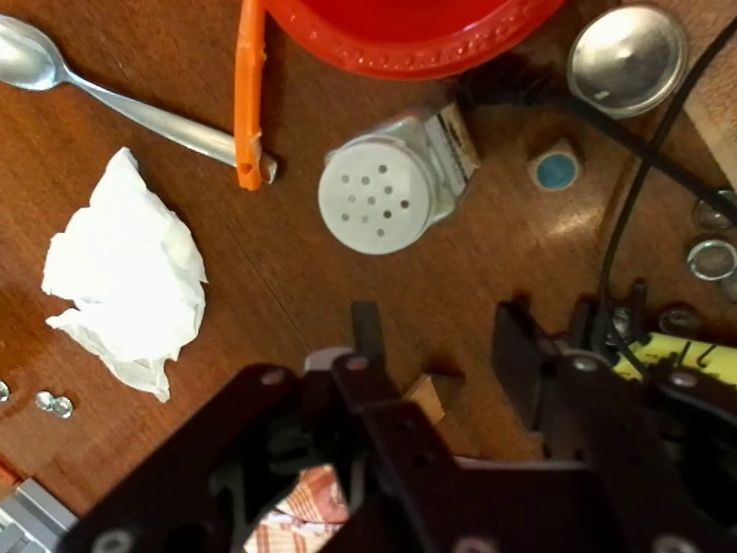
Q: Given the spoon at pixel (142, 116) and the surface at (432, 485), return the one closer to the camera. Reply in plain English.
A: Pretty sure it's the surface at (432, 485).
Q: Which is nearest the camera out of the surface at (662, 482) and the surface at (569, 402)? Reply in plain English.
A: The surface at (662, 482) is closer to the camera.
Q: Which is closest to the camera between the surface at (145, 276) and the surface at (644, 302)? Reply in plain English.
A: The surface at (644, 302) is closest.
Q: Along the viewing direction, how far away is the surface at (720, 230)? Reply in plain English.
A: The camera is 26.1 cm from the surface at (720, 230).
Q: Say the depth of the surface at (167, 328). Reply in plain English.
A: I'd estimate 36.1 cm.
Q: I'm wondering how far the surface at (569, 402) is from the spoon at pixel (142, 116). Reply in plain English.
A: approx 28.2 cm
